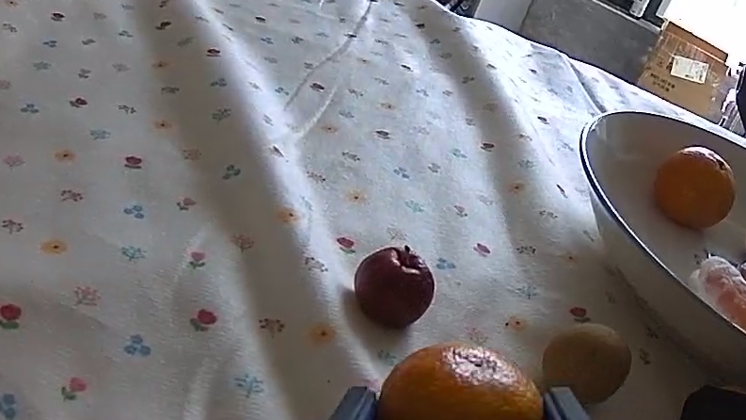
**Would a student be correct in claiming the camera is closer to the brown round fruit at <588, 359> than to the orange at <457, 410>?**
no

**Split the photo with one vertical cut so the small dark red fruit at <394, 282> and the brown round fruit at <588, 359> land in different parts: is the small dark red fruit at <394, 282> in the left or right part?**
left

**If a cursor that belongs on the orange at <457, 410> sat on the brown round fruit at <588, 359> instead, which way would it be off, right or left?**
right

